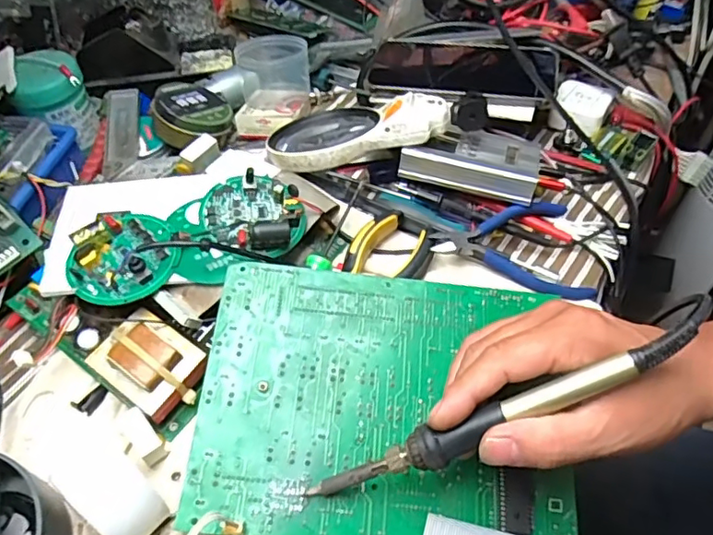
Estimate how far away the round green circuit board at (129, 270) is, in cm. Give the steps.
Edges: (67, 259), (180, 259)
Physical size parallel to the image plane ≈ 7.3 cm
Apparent size = 180 − 67 = 113 px
Focal length ≈ 570 px
Depth = focal length × physical size / apparent size = 570 × 7.3 / 113 = 36.8 cm
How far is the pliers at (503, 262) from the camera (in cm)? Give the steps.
Edges: (431, 235), (596, 296)
Physical size parallel to the image plane ≈ 13.0 cm
Apparent size = √((596 − 431)² + (296 − 235)²) = 176 px
Depth = focal length × physical size / apparent size = 570 × 13.0 / 176 = 42.1 cm
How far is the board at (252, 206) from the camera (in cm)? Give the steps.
Edges: (199, 214), (306, 214)
Physical size parallel to the image plane ≈ 7.3 cm
Apparent size = 306 − 199 = 107 px
Depth = focal length × physical size / apparent size = 570 × 7.3 / 107 = 38.9 cm
